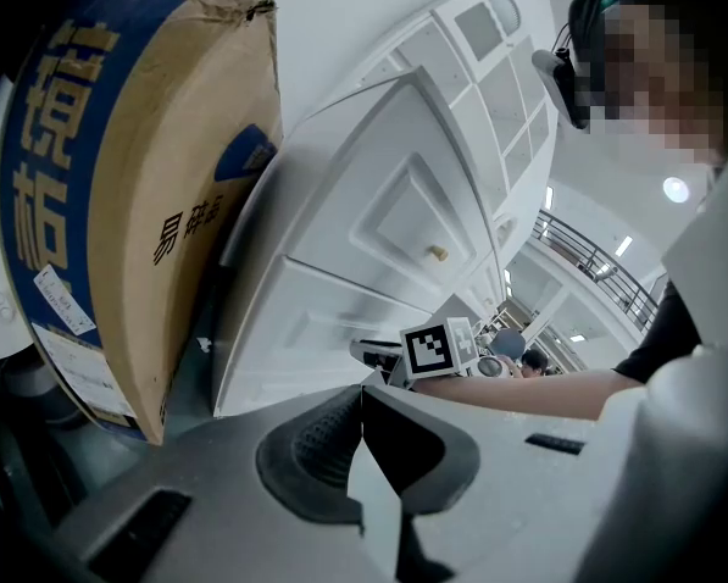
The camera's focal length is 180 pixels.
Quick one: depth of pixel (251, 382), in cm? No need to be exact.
29
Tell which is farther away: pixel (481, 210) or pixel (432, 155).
pixel (481, 210)
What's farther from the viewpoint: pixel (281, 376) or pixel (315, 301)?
pixel (281, 376)
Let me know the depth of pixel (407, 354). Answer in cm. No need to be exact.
24
